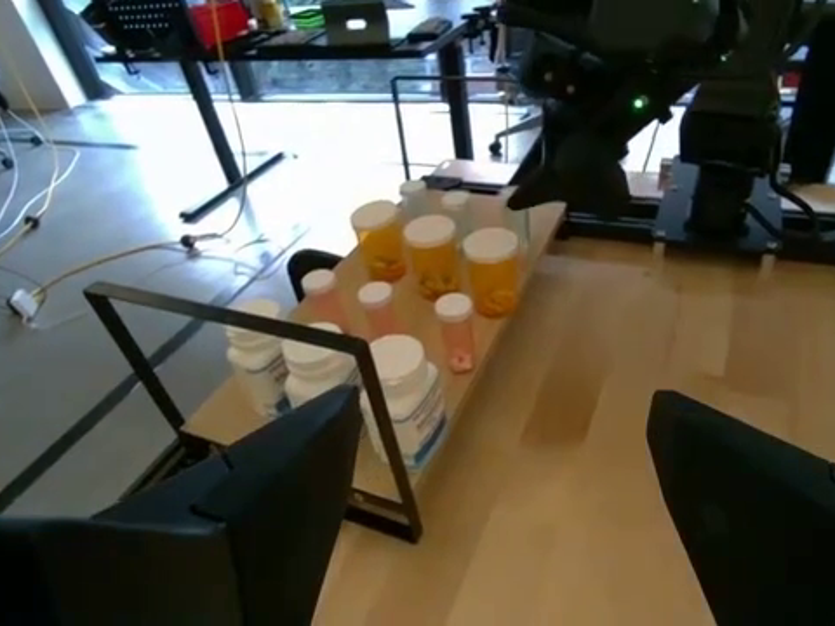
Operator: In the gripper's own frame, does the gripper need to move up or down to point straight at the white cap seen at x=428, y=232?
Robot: Down.
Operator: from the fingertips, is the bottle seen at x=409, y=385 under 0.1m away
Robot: No.
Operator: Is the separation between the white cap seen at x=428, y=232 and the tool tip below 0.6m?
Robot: Yes.
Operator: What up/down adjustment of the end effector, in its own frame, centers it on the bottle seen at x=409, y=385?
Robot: Down: 0.097m.
